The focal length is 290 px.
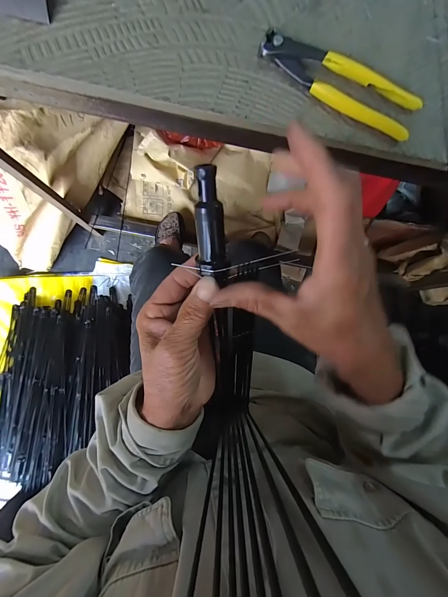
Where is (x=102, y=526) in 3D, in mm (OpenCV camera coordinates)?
(-98, 184, 234)

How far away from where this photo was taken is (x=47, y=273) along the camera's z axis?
103.5 centimetres

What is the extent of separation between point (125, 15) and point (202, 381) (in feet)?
1.147

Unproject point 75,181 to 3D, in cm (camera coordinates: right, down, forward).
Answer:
(-41.0, -32.4, 80.1)

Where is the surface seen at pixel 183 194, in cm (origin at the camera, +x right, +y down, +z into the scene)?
(-13.1, -33.6, 93.8)

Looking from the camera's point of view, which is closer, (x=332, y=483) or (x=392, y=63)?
(x=332, y=483)

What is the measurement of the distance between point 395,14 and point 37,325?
1096 millimetres

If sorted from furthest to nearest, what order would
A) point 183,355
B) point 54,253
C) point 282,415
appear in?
point 54,253
point 282,415
point 183,355

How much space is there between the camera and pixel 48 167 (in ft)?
2.278

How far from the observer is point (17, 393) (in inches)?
37.25

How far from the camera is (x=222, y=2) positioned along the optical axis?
0.288 meters

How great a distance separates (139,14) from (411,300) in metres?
1.113

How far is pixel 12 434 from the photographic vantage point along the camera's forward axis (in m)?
0.942

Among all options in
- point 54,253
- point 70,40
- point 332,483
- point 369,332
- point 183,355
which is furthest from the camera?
point 54,253

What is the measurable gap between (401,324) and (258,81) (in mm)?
1084

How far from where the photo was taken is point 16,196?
28.50 inches

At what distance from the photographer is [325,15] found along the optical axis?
0.972 ft

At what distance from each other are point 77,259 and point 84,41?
2.933ft

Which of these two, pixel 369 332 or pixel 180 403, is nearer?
pixel 369 332

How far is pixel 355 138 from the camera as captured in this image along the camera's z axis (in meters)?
0.287

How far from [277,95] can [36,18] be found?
9.13 inches

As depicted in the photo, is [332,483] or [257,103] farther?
[257,103]

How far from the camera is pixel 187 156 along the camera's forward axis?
86.0 cm
